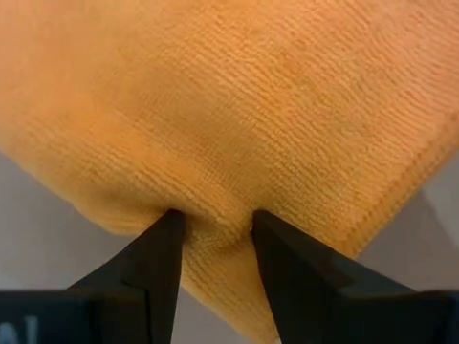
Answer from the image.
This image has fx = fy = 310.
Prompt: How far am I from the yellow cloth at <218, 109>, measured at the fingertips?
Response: 39 mm

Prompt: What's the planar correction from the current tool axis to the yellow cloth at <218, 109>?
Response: 3 mm to the left, 39 mm up

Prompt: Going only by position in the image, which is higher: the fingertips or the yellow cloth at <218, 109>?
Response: the yellow cloth at <218, 109>

